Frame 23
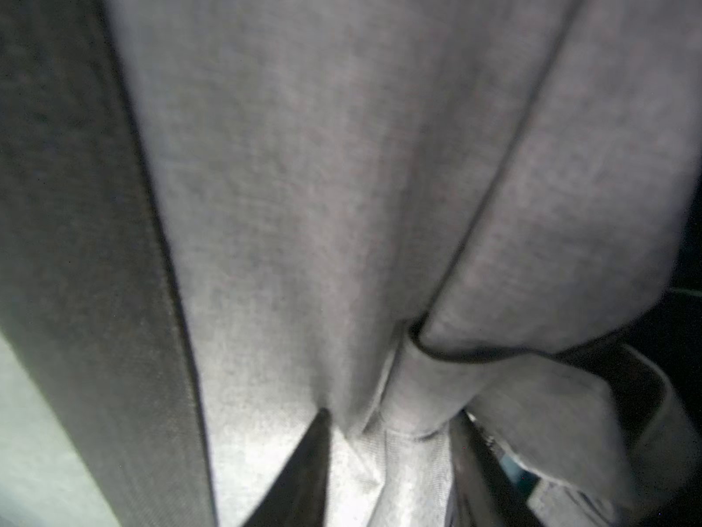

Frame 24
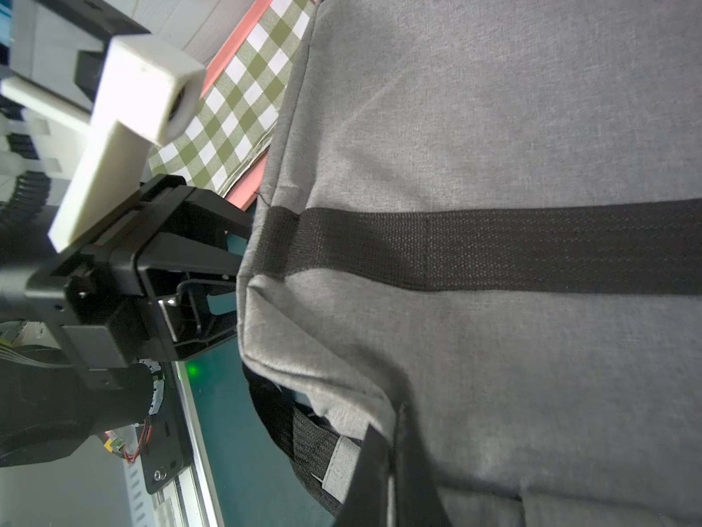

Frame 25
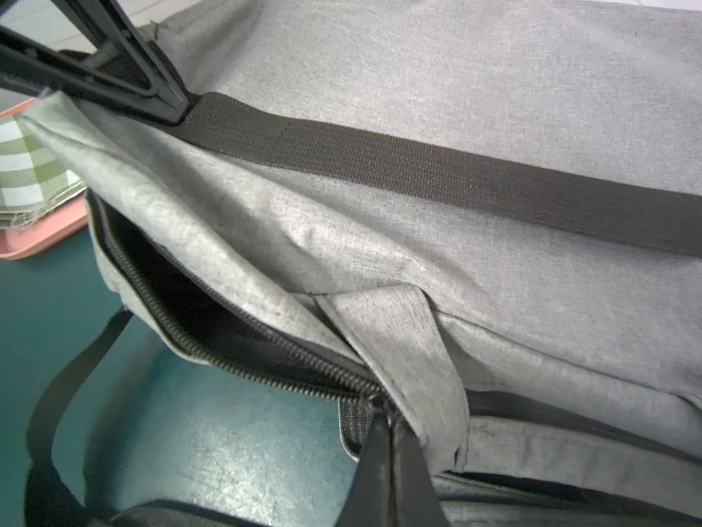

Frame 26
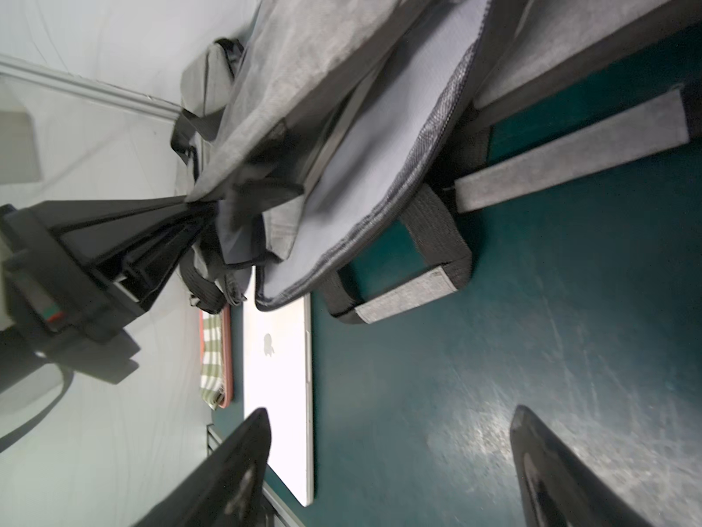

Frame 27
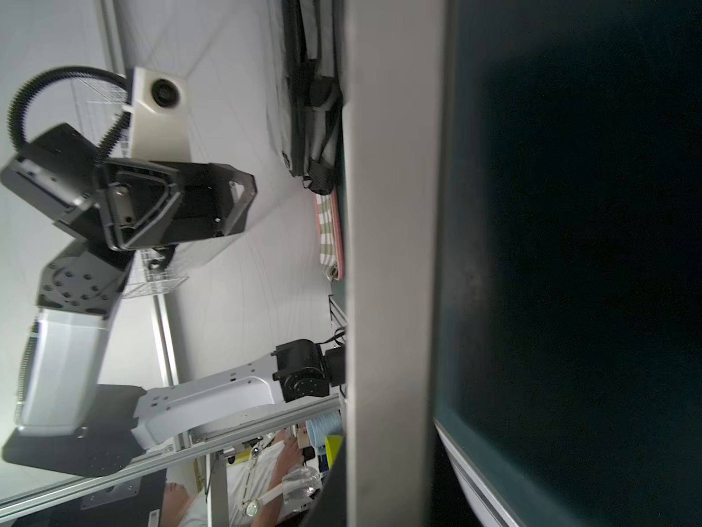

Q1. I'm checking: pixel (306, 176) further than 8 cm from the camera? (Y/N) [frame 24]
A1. Y

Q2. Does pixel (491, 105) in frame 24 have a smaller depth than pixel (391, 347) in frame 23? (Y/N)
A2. N

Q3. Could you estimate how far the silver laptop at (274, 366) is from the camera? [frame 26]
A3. 42.6 cm

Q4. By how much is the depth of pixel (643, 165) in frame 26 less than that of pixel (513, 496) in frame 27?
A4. 8.1 cm

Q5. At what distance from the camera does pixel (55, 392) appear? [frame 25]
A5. 22.0 cm

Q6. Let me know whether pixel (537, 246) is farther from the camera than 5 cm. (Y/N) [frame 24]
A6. Y

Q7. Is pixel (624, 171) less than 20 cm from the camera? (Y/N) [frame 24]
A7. Y

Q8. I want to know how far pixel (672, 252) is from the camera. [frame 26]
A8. 11.0 cm

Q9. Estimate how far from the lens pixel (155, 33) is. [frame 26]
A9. 58.4 cm

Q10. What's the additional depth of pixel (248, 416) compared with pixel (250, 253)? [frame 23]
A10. 2.4 cm

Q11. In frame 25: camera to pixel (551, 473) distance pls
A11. 10.5 cm

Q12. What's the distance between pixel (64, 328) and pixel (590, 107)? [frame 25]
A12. 40.8 cm

